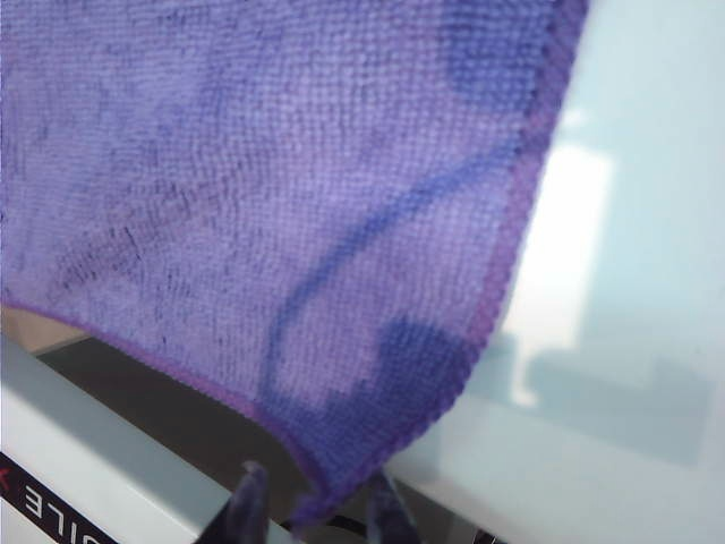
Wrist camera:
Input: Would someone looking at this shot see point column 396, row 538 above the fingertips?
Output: no
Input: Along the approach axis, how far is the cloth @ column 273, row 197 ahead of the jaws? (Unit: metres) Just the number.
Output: 0.041
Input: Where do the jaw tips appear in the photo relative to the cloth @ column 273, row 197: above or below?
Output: below
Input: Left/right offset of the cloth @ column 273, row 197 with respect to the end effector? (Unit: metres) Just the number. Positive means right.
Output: -0.013
